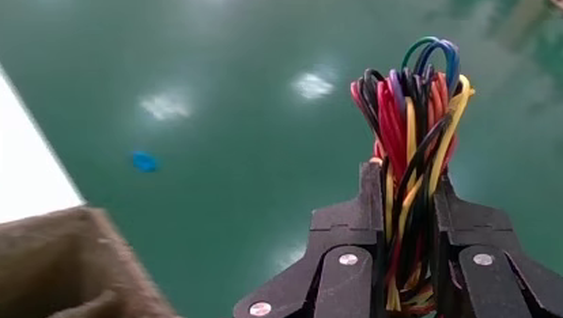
The camera is separated from the spot at pixel [158, 33] by 2.5 meters.
In the real scene, the spot at pixel [235, 45] and the spot at pixel [116, 181] are separated by 1.0 meters, point to point.
In camera coordinates, the spot at pixel [116, 181] has a depth of 1.9 meters.
The range from the camera to the spot at pixel [144, 181] is 1.9 meters.
